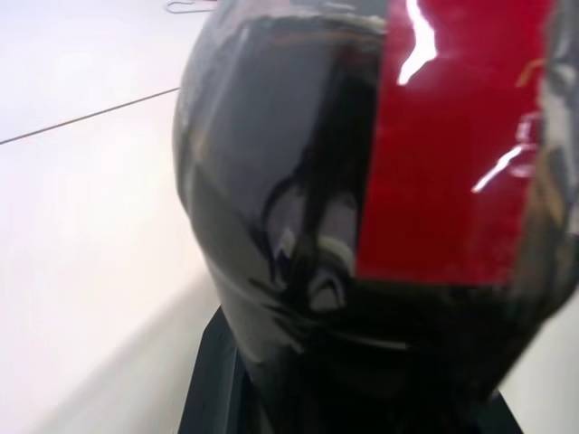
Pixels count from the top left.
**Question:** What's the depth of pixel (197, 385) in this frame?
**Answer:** Approx. 0.07 metres

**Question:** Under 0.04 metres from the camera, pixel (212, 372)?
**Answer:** No

